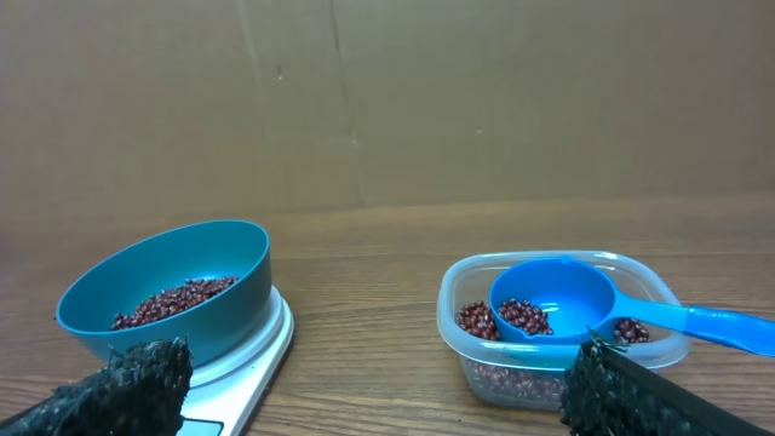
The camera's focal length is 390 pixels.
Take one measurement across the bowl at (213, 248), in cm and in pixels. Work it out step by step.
True size ≈ 16.5 cm
Edge pixels: (64, 293), (269, 293)
Apparent size = 269 - 64 = 205 px
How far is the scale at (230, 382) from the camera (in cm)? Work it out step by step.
True size ≈ 4.6 cm
Edge pixels: (220, 357), (268, 387)
Apparent size = √((268 - 220)² + (387 - 357)²) = 57 px
Depth = focal length × true size / apparent size = 390 × 4.6 / 57 = 31.5 cm
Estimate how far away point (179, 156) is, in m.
0.69
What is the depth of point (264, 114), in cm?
62.9
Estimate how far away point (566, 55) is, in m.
0.52
